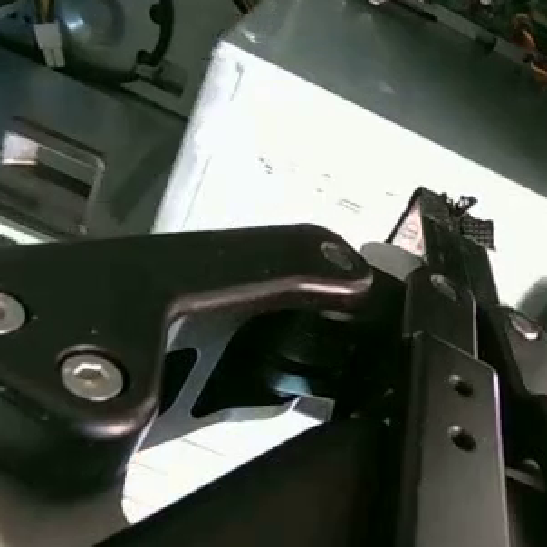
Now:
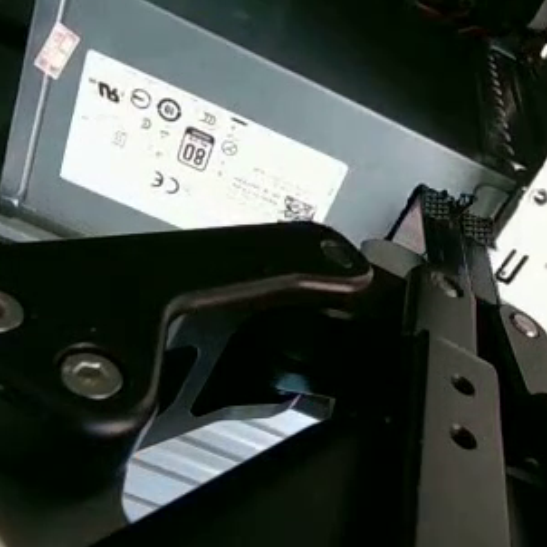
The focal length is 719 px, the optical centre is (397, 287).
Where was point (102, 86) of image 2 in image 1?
[260, 160]
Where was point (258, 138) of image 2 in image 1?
hidden
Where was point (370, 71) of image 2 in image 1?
[500, 139]
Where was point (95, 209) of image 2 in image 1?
hidden
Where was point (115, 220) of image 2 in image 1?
hidden
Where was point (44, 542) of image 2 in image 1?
on the gripper
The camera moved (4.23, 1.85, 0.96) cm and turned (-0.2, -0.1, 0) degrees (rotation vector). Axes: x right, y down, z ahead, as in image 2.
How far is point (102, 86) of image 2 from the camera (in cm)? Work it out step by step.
Same point in image 1: (260, 160)
Lens distortion: small
Without the rotation = (260, 160) rotated by (0.2, 0.1, 0) degrees = (261, 157)
Disparity in x = 261 - 102 = 159 px
Pixels from centre = 261 - 397 = -136 px
Depth = (focal length * move right - pixels from centre * move ahead) / disparity = (719 * 4.23 - (-136) * 0.96) / 159 = (3041.37 - (-130.56)) / 159 = 3171.93 / 159 = 19.9 cm
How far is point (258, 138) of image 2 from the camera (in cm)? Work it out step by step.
Same point in image 1: hidden, so can't triangulate
Depth ~ 20.4 cm
